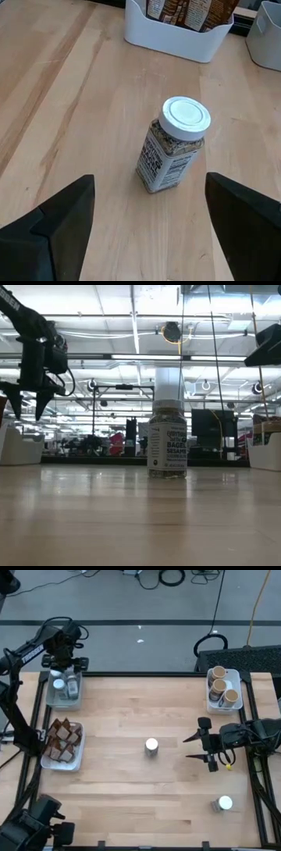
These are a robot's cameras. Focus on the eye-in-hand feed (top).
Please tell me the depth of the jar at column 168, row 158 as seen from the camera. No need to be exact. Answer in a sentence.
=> Measured from the camera, the jar at column 168, row 158 is 24 cm away.
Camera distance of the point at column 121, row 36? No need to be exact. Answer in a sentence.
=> The image puts the point at column 121, row 36 at a depth of 51 cm.
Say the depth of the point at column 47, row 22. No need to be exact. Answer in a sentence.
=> The point at column 47, row 22 appears at a camera distance of 49 cm.
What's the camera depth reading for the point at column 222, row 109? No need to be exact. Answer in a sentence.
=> The camera is separated from the point at column 222, row 109 by 42 cm.
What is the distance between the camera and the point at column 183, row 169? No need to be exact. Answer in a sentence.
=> The point at column 183, row 169 is at a depth of 27 cm.
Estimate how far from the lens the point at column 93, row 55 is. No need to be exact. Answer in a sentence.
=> The point at column 93, row 55 sits 44 cm from the camera.
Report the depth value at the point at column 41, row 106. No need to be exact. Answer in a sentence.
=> The image puts the point at column 41, row 106 at a depth of 34 cm.
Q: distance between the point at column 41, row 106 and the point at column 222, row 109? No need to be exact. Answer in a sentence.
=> The distance of the point at column 41, row 106 from the point at column 222, row 109 is about 28 cm.
